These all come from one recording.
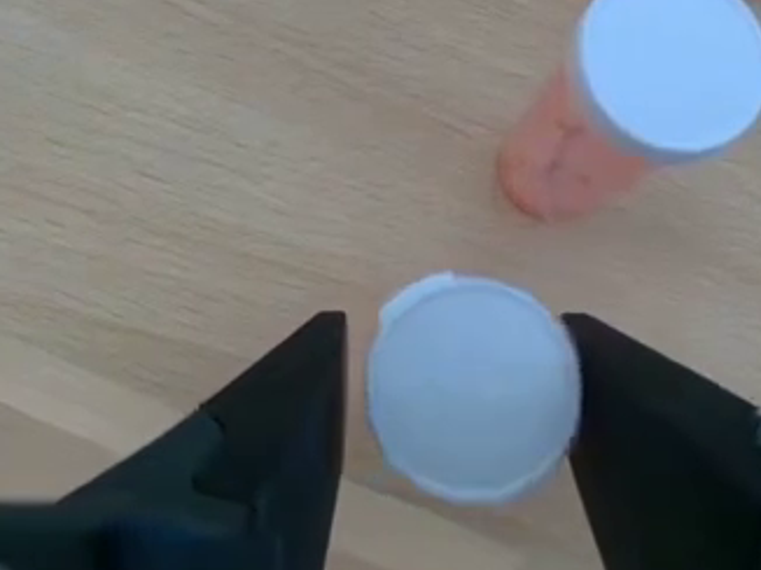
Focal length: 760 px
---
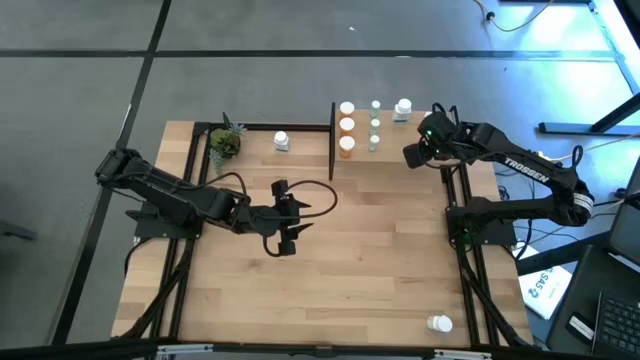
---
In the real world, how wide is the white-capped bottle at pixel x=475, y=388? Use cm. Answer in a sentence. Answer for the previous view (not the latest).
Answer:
Side to side, the width of the white-capped bottle at pixel x=475, y=388 is about 2.6cm.
